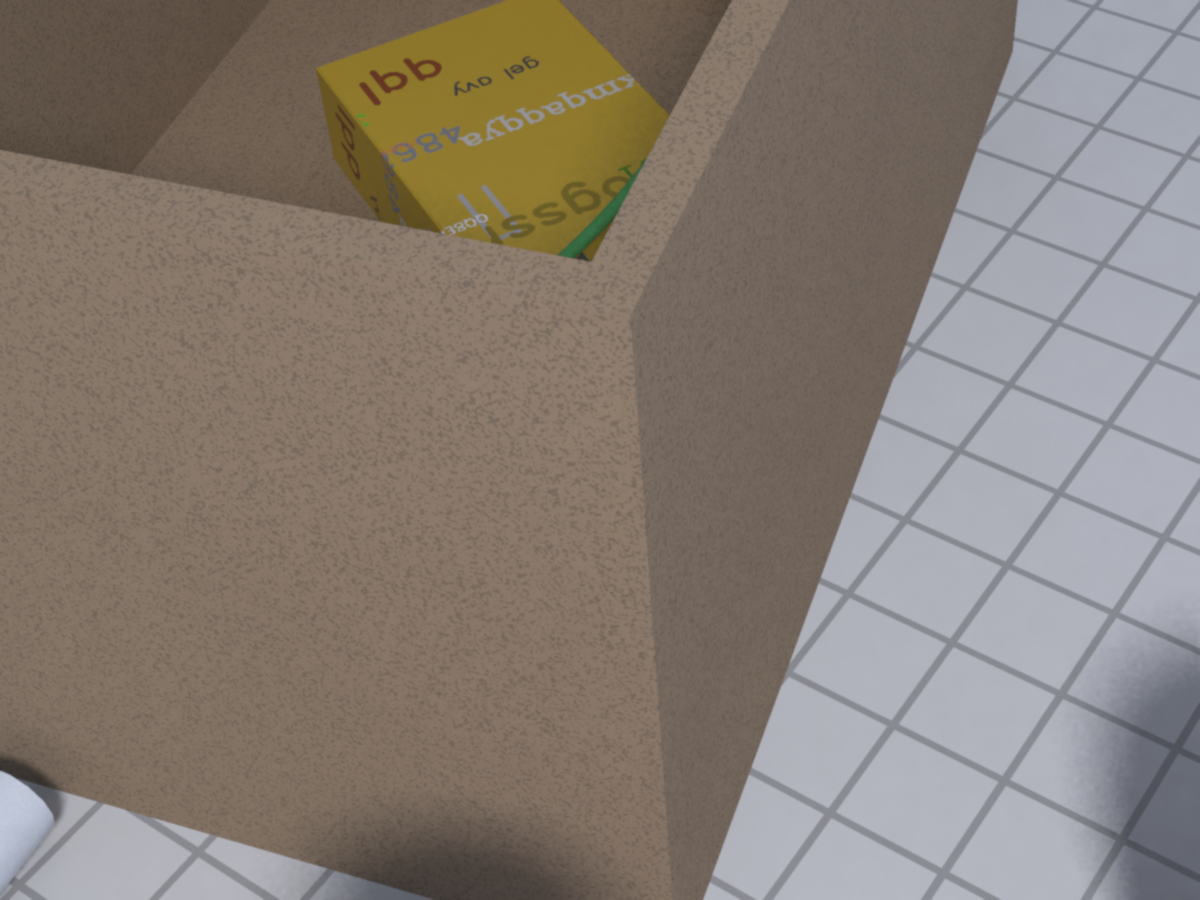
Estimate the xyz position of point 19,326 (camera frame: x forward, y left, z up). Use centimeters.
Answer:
(39.9, 11.6, 2.5)

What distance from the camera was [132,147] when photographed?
2.374 feet

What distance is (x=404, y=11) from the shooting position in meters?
0.787

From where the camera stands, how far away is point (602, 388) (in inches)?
13.85

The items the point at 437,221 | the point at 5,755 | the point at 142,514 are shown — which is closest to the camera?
the point at 142,514

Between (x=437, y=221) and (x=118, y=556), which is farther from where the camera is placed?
(x=437, y=221)

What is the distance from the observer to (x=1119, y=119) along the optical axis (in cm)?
71.6

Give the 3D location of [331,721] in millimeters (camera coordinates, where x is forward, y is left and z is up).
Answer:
(467, 63, -63)

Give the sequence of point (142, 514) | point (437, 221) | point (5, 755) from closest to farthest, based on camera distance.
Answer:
1. point (142, 514)
2. point (5, 755)
3. point (437, 221)

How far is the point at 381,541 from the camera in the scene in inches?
16.07

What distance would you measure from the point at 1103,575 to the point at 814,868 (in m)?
0.129

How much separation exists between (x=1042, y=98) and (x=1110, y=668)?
26.0cm

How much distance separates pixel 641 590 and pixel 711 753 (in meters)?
0.102

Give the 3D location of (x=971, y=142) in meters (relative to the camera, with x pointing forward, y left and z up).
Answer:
(0.693, -0.129, 0.107)

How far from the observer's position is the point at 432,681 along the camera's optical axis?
439 mm

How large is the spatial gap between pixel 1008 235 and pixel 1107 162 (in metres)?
0.054

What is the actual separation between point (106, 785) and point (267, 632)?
0.367 ft

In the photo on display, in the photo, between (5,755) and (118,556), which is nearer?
(118,556)

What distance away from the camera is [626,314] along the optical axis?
337 mm

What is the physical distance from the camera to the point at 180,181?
2.368 feet

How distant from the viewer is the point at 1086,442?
609mm

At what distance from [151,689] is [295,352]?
0.476 feet
